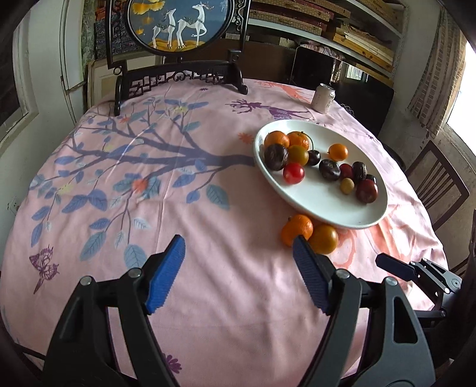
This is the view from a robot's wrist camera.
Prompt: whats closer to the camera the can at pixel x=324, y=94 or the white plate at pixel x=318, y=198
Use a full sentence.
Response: Of the can at pixel x=324, y=94 and the white plate at pixel x=318, y=198, the lower depth value goes to the white plate.

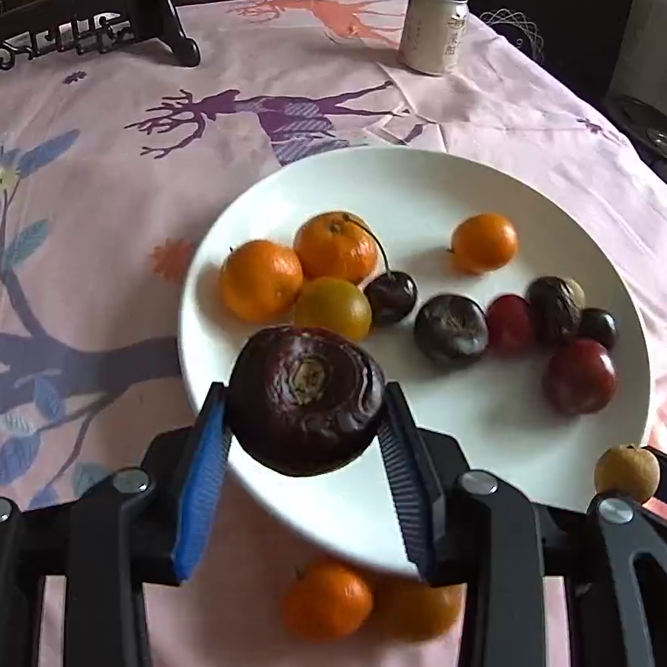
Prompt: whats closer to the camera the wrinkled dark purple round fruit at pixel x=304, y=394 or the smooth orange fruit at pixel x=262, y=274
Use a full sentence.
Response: Of the wrinkled dark purple round fruit at pixel x=304, y=394 and the smooth orange fruit at pixel x=262, y=274, the lower depth value goes to the wrinkled dark purple round fruit.

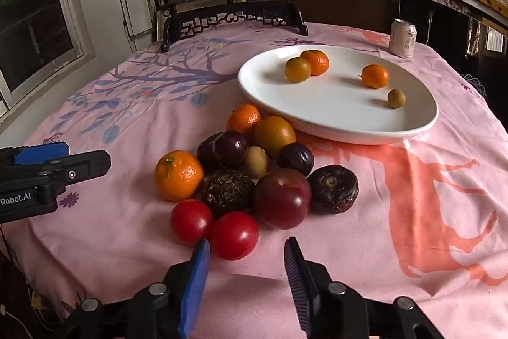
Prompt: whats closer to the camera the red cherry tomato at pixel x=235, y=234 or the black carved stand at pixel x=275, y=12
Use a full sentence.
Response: Of the red cherry tomato at pixel x=235, y=234 and the black carved stand at pixel x=275, y=12, the lower depth value goes to the red cherry tomato.

